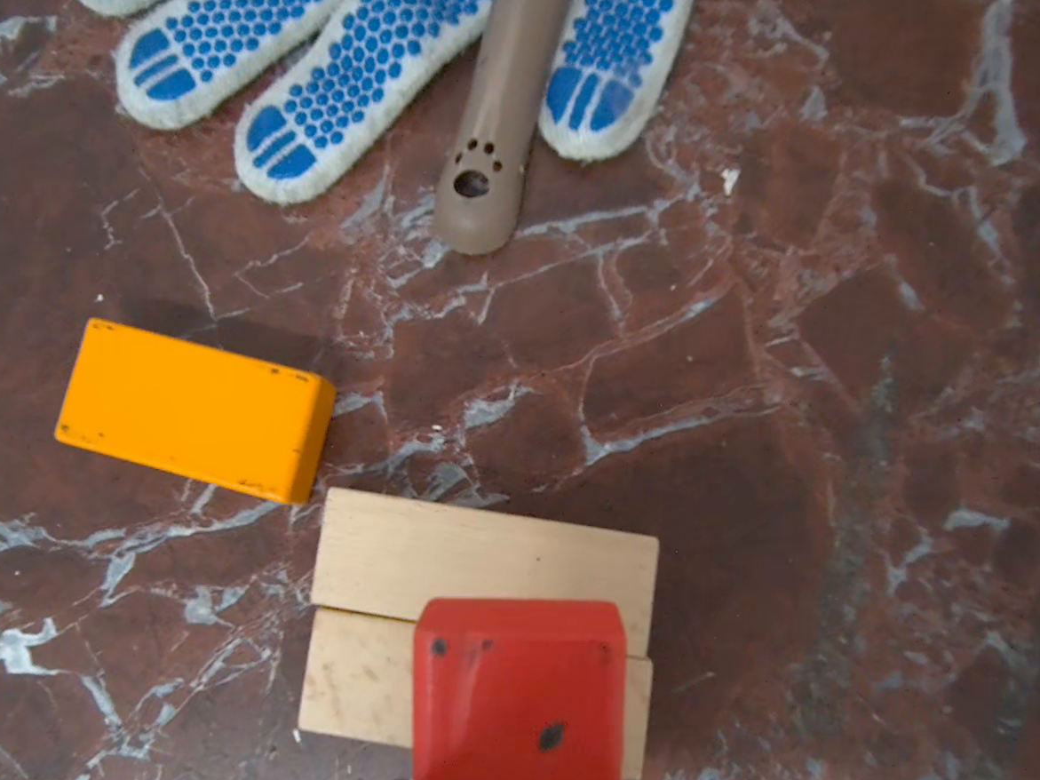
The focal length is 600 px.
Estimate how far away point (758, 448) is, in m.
0.149
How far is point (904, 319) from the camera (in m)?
0.151
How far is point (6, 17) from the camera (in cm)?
16.7
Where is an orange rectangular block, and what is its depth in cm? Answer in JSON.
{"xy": [183, 408], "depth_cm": 14.0}
